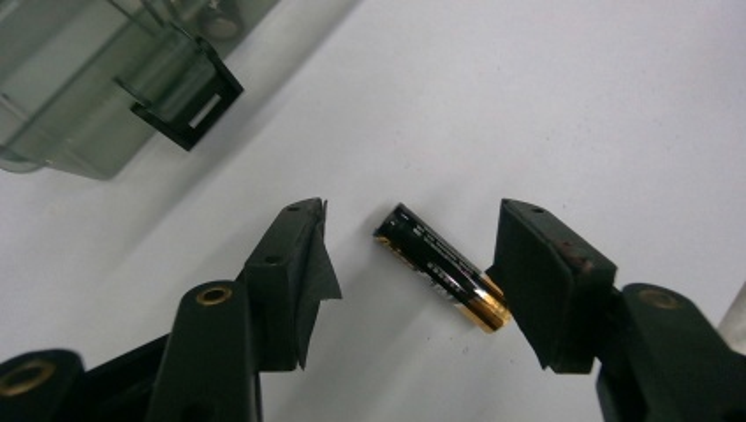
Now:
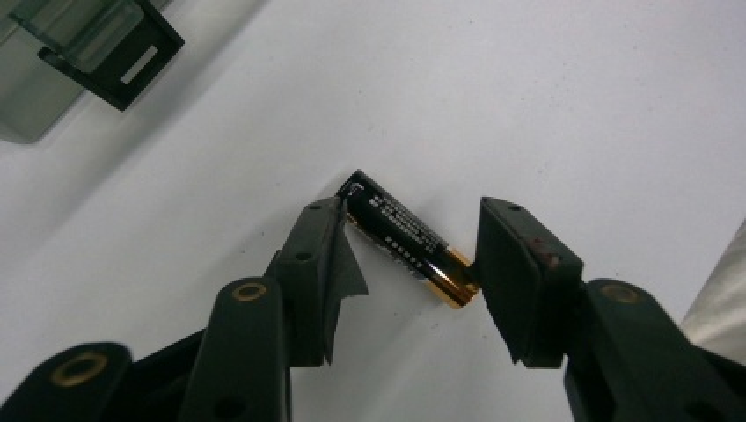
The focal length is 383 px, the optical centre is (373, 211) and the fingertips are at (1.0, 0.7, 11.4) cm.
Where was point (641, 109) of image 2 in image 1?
[659, 148]
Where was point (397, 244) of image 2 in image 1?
[437, 270]
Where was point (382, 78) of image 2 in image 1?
[419, 120]
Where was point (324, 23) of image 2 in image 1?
[366, 71]
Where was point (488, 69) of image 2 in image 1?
[515, 111]
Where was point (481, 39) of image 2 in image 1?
[508, 84]
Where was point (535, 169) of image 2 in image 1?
[560, 204]
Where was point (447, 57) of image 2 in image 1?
[478, 100]
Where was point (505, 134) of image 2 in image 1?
[532, 171]
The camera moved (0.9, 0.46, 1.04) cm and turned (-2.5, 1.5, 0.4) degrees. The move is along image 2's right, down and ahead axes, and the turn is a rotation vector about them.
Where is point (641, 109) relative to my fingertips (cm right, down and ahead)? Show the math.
Same point in image 1: (659, 148)
Lens distortion: small
Without the rotation = (659, 148) rotated by (2.5, -1.5, -0.4) degrees = (645, 130)
Parallax in y = 130 - 109 = 21 px
Pixels from centre = 130 - 211 = -81 px
Depth = (focal length * move down - pixels from centre * move ahead) / parallax = (383 * 0.46 - (-81) * 1.04) / 21 = (176.18 - (-84.24)) / 21 = 260.42 / 21 = 12.4 cm
Right of the camera = (x - centre x) * depth / focal length = (641 - 373) * 12.4 / 383 = 8.7 cm
Down from the camera = (y - centre y) * depth / focal length = (109 - 211) * 12.4 / 383 = -3.3 cm
Offset = (right, down, depth) - fingertips = (8.7, -3.3, 12.4) - (1.0, 0.7, 11.4) = (7.7, -4.0, 1.0) cm
Between the fingers? no
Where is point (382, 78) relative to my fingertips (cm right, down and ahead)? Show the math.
Same point in image 1: (419, 120)
Lens distortion: small
Without the rotation = (419, 120) rotated by (2.5, -1.5, -0.4) degrees = (409, 102)
Parallax in x = 409 - 382 = 27 px
Pixels from centre = 409 - 373 = 36 px
Depth = (focal length * move right - pixels from centre * move ahead) / parallax = (383 * 0.9 - 36 * 1.04) / 27 = (344.7 - 37.44) / 27 = 307.26 / 27 = 11.4 cm
Right of the camera = (x - centre x) * depth / focal length = (382 - 373) * 11.4 / 383 = 0.3 cm
Down from the camera = (y - centre y) * depth / focal length = (78 - 211) * 11.4 / 383 = -4.0 cm
Offset = (right, down, depth) - fingertips = (0.3, -4.0, 11.4) - (1.0, 0.7, 11.4) = (-0.7, -4.7, 0.0) cm
Between the fingers? no
